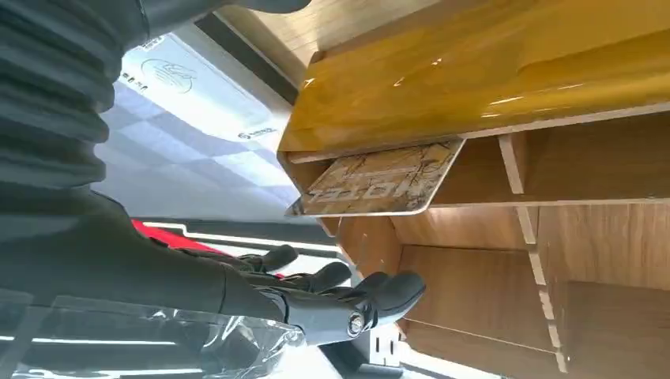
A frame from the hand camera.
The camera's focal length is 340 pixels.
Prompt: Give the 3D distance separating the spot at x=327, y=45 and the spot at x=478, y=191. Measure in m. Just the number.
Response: 0.11

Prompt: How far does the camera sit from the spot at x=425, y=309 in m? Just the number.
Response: 0.22

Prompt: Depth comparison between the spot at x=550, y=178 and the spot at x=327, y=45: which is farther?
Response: spot at x=327, y=45

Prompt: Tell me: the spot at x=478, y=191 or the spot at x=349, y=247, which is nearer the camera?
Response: spot at x=478, y=191

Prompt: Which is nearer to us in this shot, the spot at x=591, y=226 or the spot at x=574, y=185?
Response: spot at x=574, y=185

